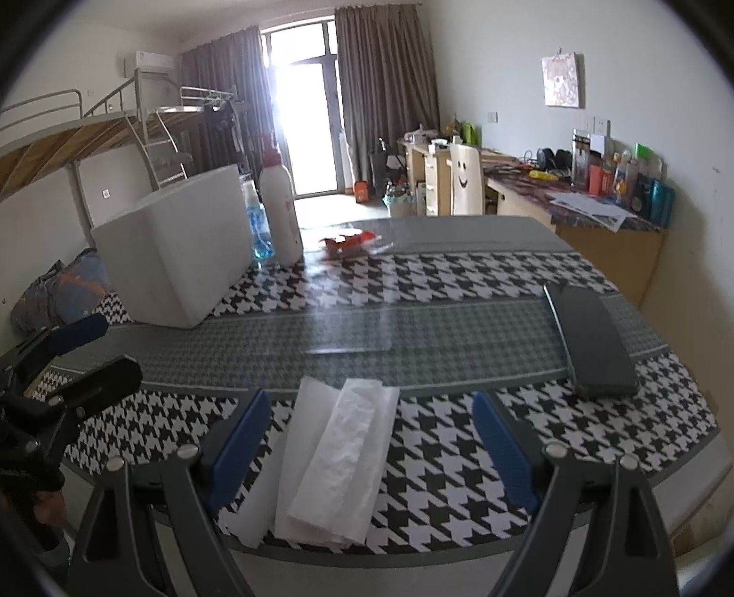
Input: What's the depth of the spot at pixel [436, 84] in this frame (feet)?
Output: About 9.3 ft.
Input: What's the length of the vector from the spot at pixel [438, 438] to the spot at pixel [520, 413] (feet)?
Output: 0.2 ft
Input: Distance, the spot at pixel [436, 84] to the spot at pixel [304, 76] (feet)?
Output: Roughly 5.6 ft in a straight line.
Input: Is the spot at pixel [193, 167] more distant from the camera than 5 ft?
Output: Yes
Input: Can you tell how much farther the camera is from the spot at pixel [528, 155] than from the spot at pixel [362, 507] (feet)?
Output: My estimate is 3.7 ft.
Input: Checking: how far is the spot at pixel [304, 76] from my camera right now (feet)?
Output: Roughly 9.5 ft from the viewpoint.
